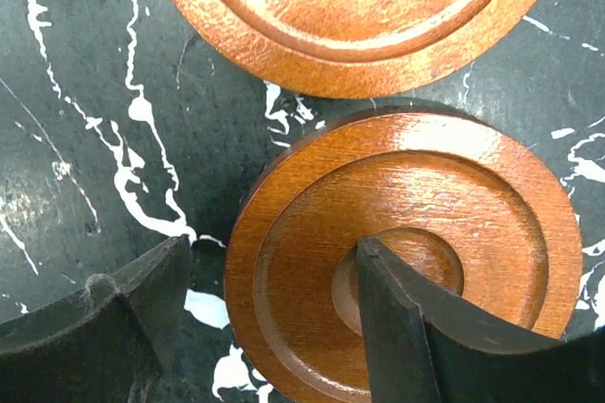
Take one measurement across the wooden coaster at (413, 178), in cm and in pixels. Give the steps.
Actual size ~ 10.5 cm
Edges: (235, 329), (555, 178)
Size in pixels = sqrt((555 - 235)**2 + (329 - 178)**2) = 354 px
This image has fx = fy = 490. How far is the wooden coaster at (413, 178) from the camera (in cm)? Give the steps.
Distance = focal length * actual size / size in pixels = 490 * 10.5 / 354 = 14.5 cm
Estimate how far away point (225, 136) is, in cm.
14.5
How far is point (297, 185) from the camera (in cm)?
13.8
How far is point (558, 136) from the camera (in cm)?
14.4
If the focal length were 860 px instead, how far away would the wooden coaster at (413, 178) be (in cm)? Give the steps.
Distance = focal length * actual size / size in pixels = 860 * 10.5 / 354 = 25.5 cm
